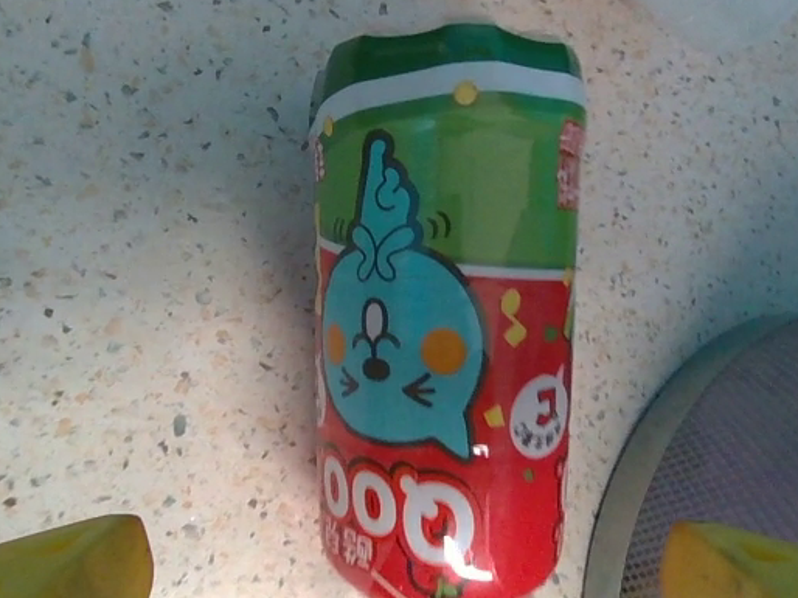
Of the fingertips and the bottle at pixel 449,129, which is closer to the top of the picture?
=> The bottle at pixel 449,129.
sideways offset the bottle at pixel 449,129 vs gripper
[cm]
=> Right 0.8 centimeters.
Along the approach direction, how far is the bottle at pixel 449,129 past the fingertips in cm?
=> ~5.0 centimeters.
